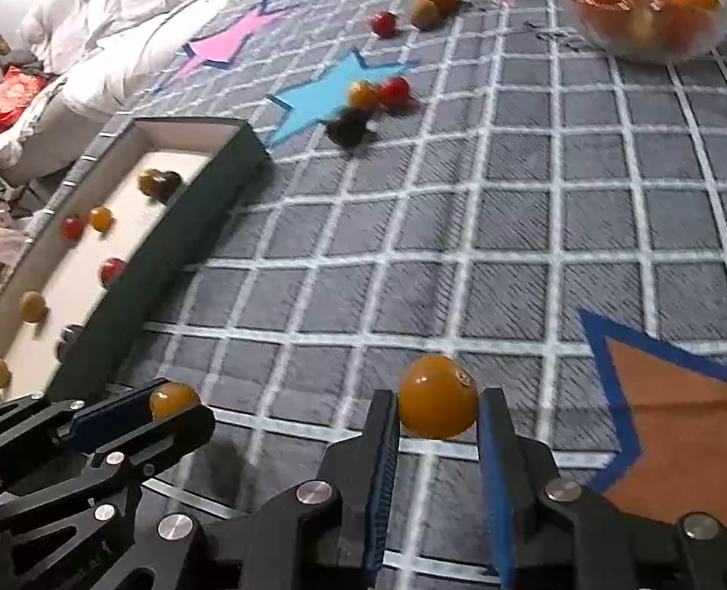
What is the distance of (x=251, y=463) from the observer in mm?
186

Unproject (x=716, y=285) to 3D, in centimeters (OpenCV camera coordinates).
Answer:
(14.0, -0.4, 14.5)

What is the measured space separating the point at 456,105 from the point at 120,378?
26.4 centimetres

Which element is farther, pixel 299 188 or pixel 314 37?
pixel 314 37

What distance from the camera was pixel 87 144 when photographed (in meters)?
1.694

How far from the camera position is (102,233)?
0.356 meters

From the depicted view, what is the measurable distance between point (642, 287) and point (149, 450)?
0.662 ft

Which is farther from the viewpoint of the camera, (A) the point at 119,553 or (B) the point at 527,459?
(A) the point at 119,553

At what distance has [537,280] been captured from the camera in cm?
18.1

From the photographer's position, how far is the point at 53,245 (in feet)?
1.222

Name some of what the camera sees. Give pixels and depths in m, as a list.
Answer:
- round orange fruit (438, 395): 0.114 m

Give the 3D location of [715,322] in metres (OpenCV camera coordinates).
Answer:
(0.133, 0.011, 0.138)

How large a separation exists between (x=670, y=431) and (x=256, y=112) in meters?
0.364

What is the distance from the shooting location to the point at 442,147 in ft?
0.807

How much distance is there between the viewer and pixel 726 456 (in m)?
0.113

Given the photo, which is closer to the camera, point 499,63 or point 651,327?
point 651,327

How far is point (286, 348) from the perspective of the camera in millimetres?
212

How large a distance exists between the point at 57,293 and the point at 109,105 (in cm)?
143.9
